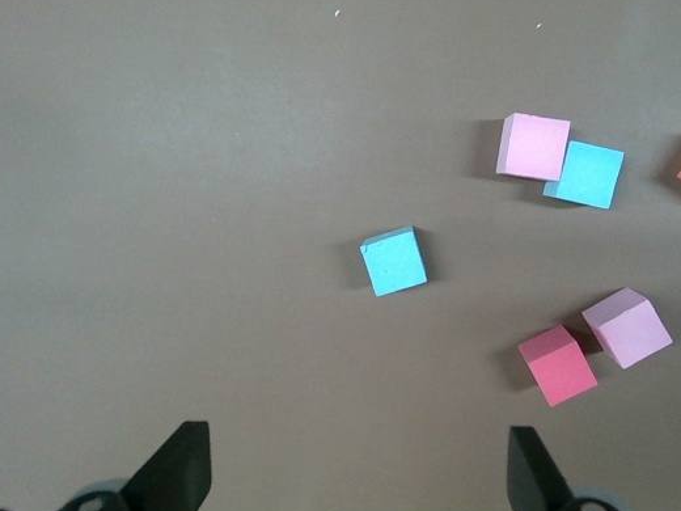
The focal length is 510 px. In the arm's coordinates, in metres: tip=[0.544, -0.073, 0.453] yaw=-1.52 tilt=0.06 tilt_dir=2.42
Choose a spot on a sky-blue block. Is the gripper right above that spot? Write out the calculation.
Sky-blue block: at (392, 254)
Where the gripper would land: (398, 270)
Offset right in the picture ≈ -0.006 m
Offset up in the picture ≈ 0.017 m
Picture right, in the arm's axes = (cos(yaw), sin(yaw)) = (cos(-1.52), sin(-1.52)) = (0.051, -0.999)
Picture up, in the arm's axes = (-sin(yaw), cos(yaw)) = (0.999, 0.051)
Move = offset right × picture right + offset up × picture up = -0.006 × (0.051, -0.999) + 0.017 × (0.999, 0.051) = (0.017, 0.007) m
Target = tip + move = (0.544, -0.073) + (0.017, 0.007) = (0.561, -0.066) m
Length of the move = √(0.017² + 0.007²) = 0.018 m
Lined up (within 0.02 m)? 0.018 < 0.02, so yes
